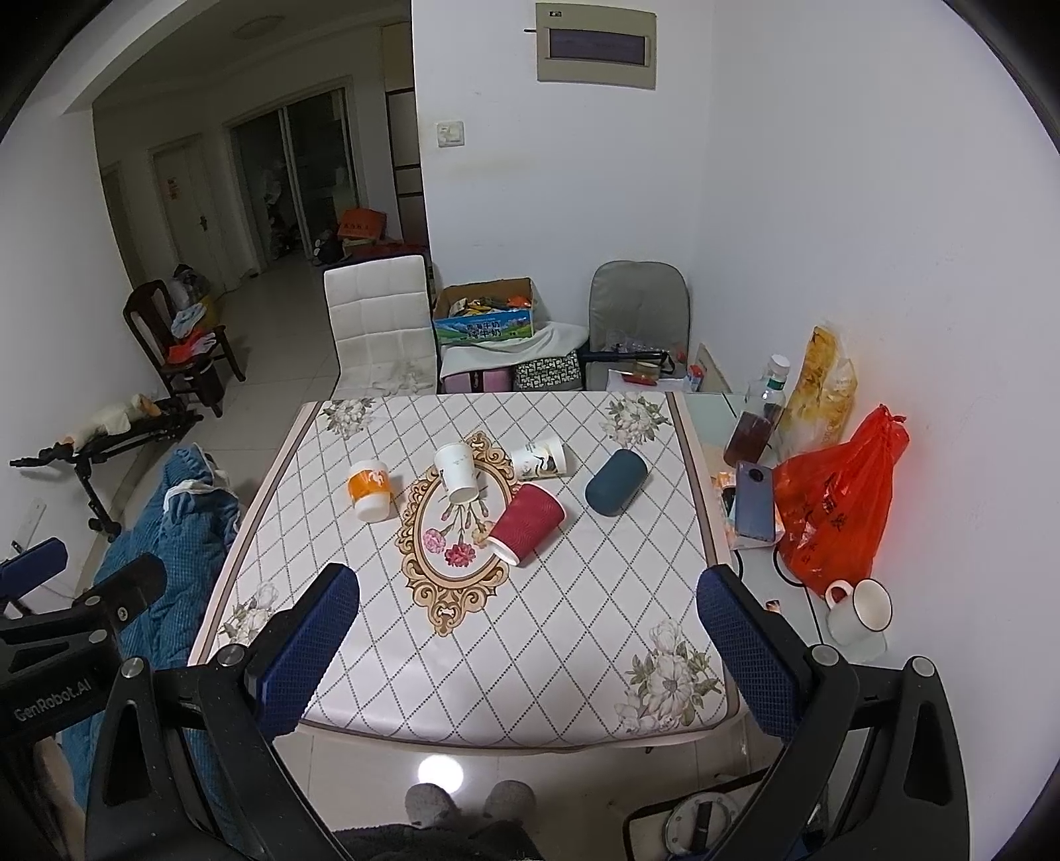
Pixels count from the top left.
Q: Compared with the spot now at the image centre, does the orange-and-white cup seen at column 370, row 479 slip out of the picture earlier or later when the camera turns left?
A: later
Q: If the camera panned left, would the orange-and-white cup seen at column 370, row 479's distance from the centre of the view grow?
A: no
